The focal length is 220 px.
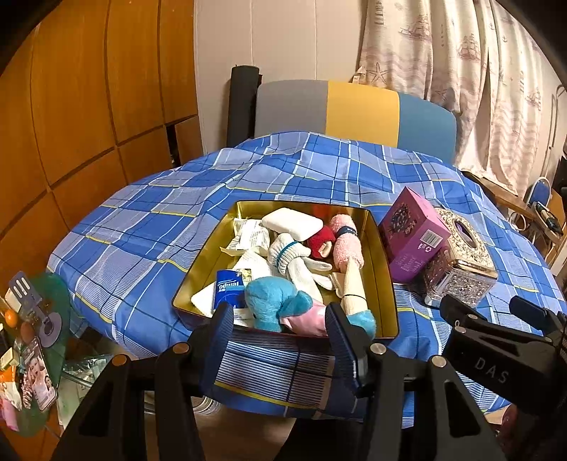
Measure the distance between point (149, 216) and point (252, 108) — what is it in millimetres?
929

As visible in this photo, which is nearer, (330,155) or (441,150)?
(330,155)

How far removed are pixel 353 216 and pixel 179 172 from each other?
0.680 metres

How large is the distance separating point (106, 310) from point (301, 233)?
369 mm

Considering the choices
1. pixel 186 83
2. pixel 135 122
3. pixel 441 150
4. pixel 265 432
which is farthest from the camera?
pixel 186 83

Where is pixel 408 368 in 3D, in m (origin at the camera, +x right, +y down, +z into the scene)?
(0.049, 0.046, 0.063)

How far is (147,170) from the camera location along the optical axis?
0.945 meters

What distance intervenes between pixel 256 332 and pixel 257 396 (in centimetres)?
8.7

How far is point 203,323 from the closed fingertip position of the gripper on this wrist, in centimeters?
15.5

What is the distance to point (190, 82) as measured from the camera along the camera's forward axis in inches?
41.83

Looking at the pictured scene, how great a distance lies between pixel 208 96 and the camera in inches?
46.84

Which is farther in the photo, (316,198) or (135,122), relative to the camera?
(135,122)

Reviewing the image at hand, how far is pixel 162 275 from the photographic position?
0.349 metres

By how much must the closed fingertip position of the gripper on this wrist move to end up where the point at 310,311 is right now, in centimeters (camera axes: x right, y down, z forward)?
(3.3, 3.0, 8.3)

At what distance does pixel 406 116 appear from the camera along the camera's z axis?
32.62 inches

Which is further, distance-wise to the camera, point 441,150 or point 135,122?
point 441,150

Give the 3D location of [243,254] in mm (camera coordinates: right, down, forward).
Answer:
(-57, 11, 354)

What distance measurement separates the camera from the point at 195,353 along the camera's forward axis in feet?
0.251

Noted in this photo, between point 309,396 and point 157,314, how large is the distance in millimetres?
245

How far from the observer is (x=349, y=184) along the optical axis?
58.9 centimetres

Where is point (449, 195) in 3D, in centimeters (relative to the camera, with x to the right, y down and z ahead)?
(62.3, -19.1, 59.6)

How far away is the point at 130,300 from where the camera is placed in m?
0.302

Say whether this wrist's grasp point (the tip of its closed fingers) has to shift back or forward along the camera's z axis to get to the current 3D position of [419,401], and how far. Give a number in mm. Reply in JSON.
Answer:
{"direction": "back", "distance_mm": 77}

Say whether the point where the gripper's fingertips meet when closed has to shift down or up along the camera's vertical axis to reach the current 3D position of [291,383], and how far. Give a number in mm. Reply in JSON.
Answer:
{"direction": "down", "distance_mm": 125}

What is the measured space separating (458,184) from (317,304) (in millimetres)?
795

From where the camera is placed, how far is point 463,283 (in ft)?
0.760

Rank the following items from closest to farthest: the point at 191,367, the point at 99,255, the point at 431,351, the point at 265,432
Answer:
the point at 191,367 < the point at 431,351 < the point at 99,255 < the point at 265,432
